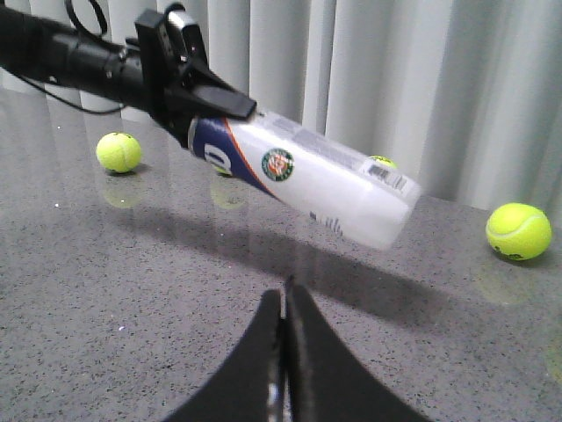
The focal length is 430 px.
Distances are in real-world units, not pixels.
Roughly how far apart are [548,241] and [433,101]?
25.2cm

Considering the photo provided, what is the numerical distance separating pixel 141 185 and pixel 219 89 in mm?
346

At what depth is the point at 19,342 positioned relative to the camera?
0.370m

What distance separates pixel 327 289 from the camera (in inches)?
17.79

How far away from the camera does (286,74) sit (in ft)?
2.517

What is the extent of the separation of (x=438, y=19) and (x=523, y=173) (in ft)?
0.818

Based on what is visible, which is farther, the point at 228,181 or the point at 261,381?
the point at 228,181

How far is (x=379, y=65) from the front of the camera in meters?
0.691

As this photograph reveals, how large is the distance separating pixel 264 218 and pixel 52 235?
0.874 feet

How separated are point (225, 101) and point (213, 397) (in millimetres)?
333

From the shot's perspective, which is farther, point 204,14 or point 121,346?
point 204,14

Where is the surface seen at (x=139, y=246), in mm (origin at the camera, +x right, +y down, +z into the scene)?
(-166, 54, 517)

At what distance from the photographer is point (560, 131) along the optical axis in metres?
0.597

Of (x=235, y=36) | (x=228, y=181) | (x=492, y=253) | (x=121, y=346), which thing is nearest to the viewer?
(x=121, y=346)

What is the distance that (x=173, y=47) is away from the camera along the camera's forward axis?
38.0 centimetres

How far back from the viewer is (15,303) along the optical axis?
0.415 m

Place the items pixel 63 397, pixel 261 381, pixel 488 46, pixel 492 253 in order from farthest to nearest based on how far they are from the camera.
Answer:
1. pixel 488 46
2. pixel 492 253
3. pixel 63 397
4. pixel 261 381

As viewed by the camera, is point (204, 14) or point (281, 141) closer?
point (281, 141)

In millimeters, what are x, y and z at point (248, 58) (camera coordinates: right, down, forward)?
(-56, -264, 804)

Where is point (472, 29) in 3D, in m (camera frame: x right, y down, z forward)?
(0.269, -0.236, 0.602)

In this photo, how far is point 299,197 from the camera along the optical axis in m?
0.363

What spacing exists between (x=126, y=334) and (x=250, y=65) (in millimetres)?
554

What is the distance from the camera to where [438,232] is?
0.577m
